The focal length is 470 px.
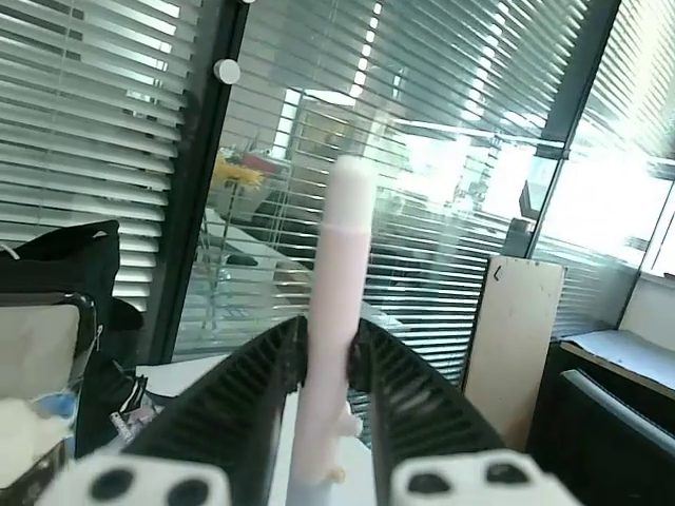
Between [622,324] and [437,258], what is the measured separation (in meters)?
1.093

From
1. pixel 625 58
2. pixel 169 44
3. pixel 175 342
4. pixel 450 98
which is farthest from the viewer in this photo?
pixel 625 58

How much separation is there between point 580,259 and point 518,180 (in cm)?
43.0

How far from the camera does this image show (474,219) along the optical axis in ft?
3.419

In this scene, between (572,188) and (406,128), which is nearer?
(406,128)

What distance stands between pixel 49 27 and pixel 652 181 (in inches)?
64.17

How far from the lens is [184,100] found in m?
0.614

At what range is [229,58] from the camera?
615 mm

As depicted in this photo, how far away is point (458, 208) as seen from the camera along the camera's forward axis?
100.0 cm

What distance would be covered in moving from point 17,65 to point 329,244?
1.790ft

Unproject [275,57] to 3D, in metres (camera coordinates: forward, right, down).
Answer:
(0.664, -0.102, -0.273)

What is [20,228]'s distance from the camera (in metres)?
0.548

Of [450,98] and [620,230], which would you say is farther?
[620,230]

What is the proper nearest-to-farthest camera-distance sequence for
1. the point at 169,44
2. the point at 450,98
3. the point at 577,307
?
the point at 169,44
the point at 450,98
the point at 577,307

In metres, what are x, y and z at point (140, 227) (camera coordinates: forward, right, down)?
(0.635, -0.277, -0.035)

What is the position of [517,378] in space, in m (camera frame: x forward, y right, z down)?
(1.209, 0.427, 0.319)

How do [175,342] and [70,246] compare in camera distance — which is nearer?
[70,246]

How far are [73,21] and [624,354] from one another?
5.079 ft

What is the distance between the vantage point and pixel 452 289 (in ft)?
3.523

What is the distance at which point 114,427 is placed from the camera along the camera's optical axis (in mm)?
488

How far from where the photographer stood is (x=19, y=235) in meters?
0.549

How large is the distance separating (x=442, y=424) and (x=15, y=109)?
59.1cm

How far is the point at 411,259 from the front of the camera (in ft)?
3.182
